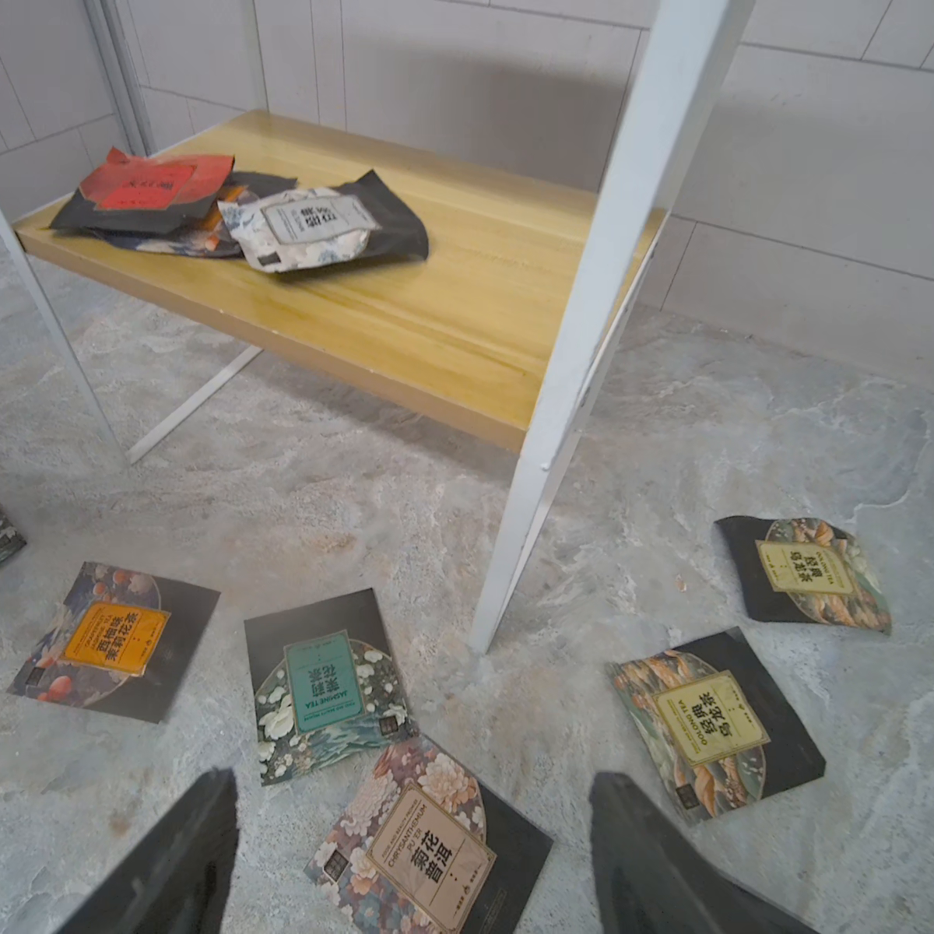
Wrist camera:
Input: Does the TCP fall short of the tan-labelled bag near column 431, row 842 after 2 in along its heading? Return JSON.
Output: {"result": true}
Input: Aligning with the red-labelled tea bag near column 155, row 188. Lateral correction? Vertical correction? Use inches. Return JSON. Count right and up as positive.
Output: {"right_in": -5.5, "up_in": 3.9}
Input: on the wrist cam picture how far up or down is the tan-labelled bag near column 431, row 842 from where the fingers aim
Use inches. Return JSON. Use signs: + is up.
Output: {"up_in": -6.3}
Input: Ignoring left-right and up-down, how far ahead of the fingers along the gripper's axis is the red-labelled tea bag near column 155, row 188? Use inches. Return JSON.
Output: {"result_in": 10.0}
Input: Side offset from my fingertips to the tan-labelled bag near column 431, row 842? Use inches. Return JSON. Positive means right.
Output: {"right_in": 0.3}
